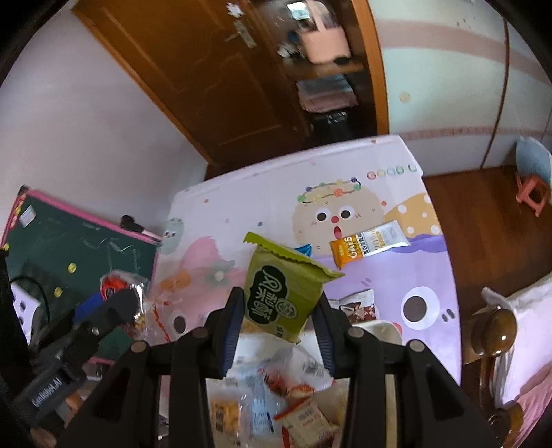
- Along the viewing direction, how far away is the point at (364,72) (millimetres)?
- 546 millimetres.
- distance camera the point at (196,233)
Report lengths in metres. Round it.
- The point at (196,233) sits about 0.49 metres away.
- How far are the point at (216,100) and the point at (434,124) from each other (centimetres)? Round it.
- About 128 centimetres, straight-line.
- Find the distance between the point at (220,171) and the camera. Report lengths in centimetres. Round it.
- I'd estimate 168 centimetres.
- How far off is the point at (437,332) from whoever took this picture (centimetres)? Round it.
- It's roughly 22 centimetres from the lens.
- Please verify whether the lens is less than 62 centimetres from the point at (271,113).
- No
